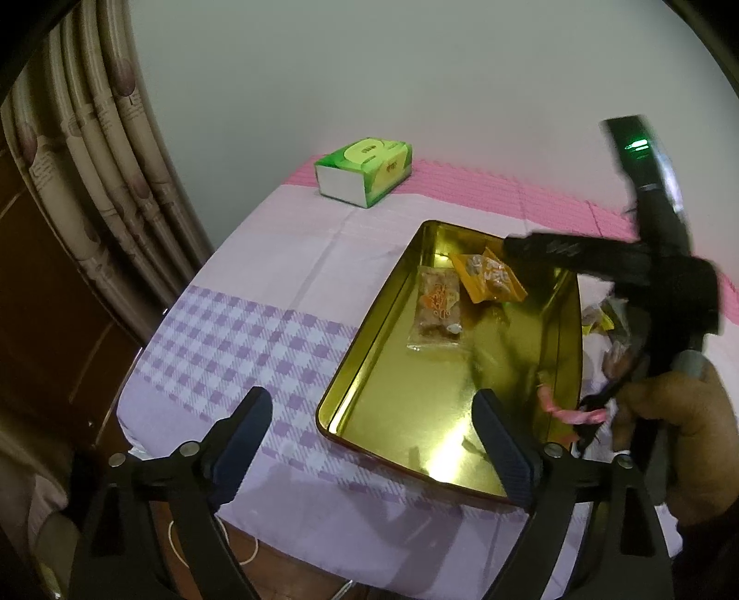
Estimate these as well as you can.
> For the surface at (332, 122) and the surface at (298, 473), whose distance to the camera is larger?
surface at (332, 122)
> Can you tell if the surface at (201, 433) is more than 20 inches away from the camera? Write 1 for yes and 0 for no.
0
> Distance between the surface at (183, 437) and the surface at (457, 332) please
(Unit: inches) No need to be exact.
11
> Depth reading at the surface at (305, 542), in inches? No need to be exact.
6
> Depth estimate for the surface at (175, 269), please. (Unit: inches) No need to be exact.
32
